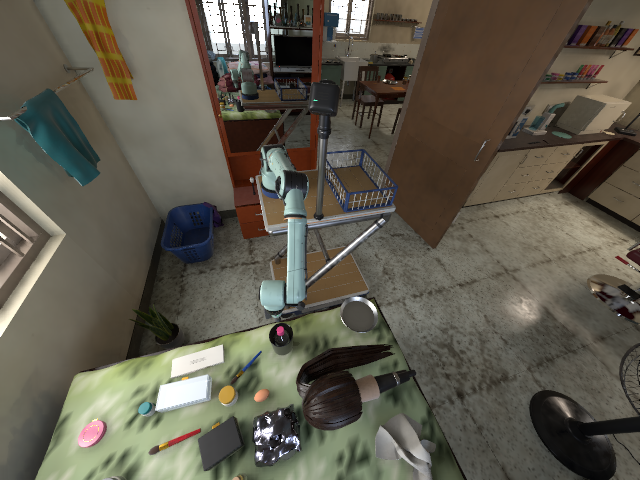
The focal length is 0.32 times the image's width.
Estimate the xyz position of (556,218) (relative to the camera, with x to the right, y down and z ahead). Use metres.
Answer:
(2.949, -0.268, 2.848)

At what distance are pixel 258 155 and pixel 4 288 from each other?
1.689 metres

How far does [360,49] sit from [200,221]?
5485 millimetres

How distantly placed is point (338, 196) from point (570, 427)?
1.907 meters

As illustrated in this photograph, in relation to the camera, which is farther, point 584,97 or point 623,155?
point 623,155

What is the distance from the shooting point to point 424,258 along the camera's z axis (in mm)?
2272

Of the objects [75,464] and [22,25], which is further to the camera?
[22,25]

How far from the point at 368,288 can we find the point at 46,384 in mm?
1766

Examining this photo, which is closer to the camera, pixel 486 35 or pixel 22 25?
pixel 22 25

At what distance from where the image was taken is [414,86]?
206.0 cm

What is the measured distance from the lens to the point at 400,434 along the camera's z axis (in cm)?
83.3

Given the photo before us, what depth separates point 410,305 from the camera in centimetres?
190.5

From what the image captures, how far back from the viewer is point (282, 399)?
2.927 feet

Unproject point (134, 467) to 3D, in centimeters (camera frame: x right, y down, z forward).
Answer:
(-60.5, 74.2, 74.5)

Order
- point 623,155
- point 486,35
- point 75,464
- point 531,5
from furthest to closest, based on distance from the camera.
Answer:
point 623,155 → point 486,35 → point 531,5 → point 75,464

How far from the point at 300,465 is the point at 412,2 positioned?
24.360 feet

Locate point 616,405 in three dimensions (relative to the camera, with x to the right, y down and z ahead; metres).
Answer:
(1.930, 1.077, 1.487)

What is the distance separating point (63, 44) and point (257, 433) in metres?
2.287

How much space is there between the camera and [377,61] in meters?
5.082

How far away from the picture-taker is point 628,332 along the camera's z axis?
184.5 centimetres

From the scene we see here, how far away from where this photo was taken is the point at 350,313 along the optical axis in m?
1.152

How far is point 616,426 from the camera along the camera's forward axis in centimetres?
115.0

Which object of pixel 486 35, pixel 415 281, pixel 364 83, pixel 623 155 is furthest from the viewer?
pixel 364 83
